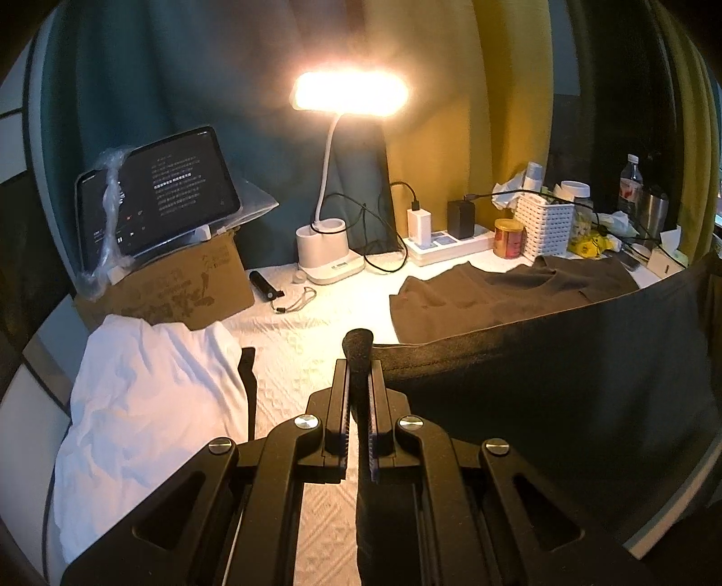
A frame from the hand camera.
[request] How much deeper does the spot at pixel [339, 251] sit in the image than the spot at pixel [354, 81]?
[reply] About 23.7 cm.
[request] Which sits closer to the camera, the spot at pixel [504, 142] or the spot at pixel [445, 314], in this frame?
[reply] The spot at pixel [445, 314].
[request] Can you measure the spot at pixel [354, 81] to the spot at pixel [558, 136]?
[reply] About 81.1 cm.
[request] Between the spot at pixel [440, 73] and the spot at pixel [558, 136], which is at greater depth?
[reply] The spot at pixel [558, 136].
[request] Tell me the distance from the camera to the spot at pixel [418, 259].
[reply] About 46.2 cm.
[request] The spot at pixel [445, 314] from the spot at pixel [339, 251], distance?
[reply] About 22.9 cm.
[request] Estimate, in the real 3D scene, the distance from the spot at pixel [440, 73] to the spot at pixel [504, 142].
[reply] About 19.2 cm.
